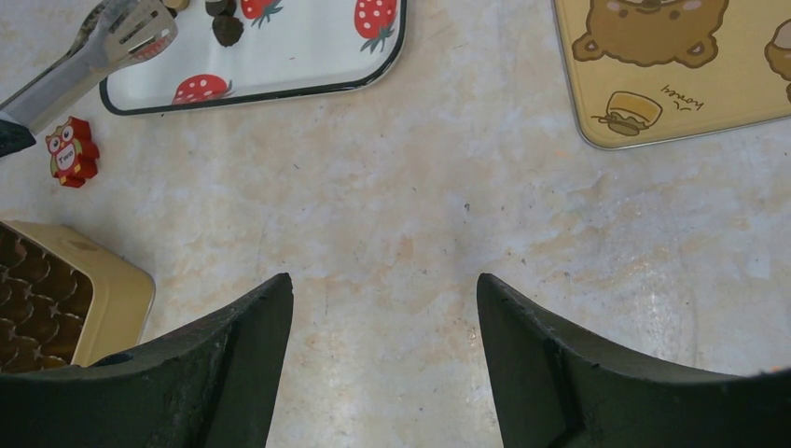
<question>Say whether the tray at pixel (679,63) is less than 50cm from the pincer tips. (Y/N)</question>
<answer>Y</answer>
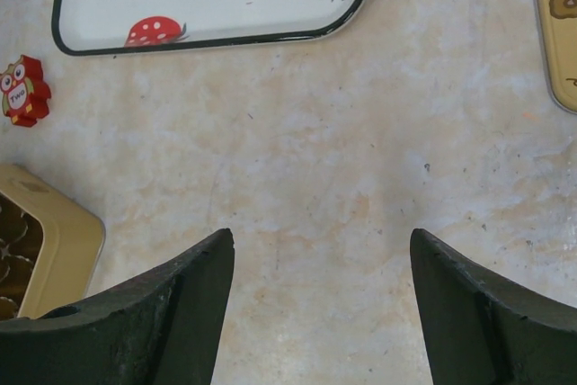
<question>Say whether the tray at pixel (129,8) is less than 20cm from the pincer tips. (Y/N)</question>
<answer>N</answer>
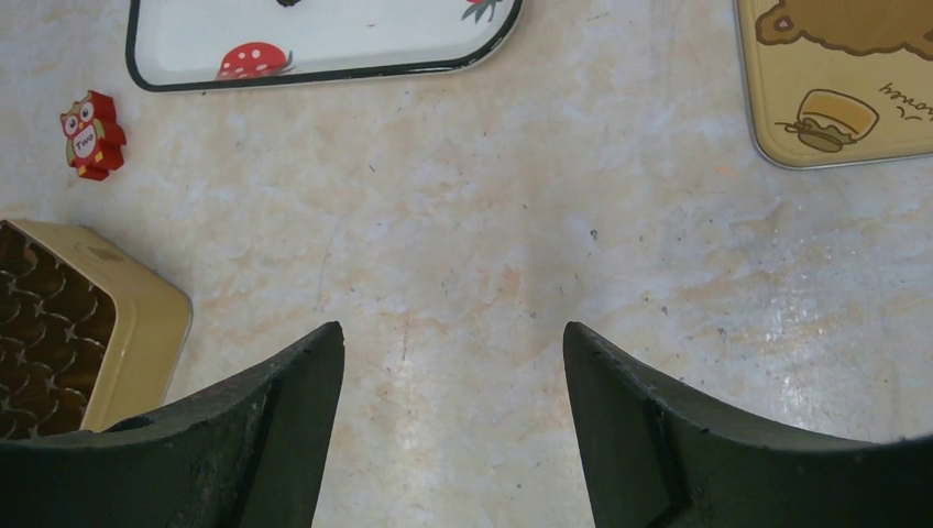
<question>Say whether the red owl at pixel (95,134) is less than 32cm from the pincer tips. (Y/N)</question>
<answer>N</answer>
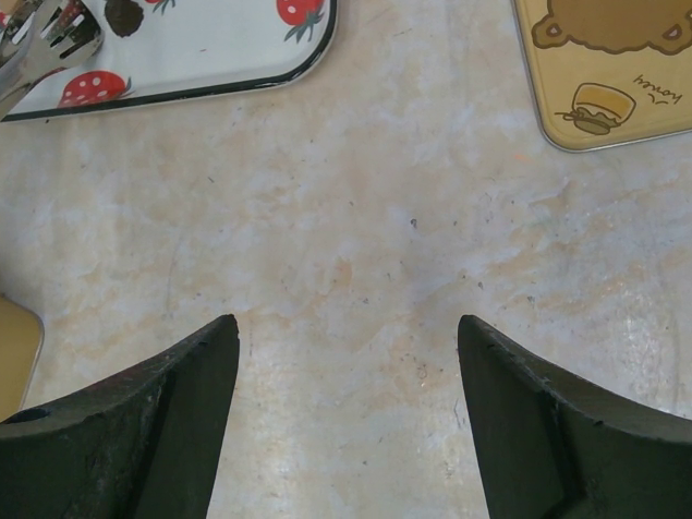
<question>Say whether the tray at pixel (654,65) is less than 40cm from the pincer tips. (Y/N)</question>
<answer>Y</answer>
